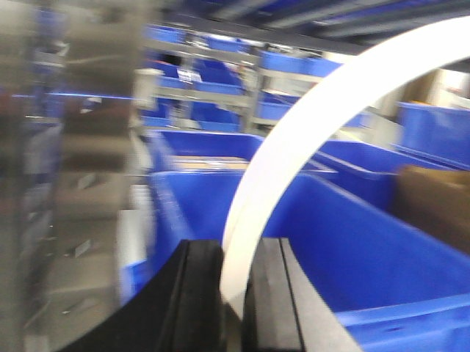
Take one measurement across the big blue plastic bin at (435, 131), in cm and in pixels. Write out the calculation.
True size ≈ 17.1 cm
Endpoints: (432, 157), (438, 107)
Size in the image = √((438 - 432)² + (157 - 107)²) = 50 px
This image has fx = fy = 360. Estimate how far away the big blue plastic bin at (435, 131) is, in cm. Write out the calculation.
Distance from the camera = focal length × true size / size in the image = 360 × 17.1 / 50 = 123.1 cm
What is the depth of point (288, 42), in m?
1.08
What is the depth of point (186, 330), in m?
0.08
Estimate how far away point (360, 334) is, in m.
0.30
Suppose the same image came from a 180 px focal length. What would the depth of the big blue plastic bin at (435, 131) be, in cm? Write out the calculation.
Distance from the camera = focal length × true size / size in the image = 180 × 17.1 / 50 = 61.6 cm
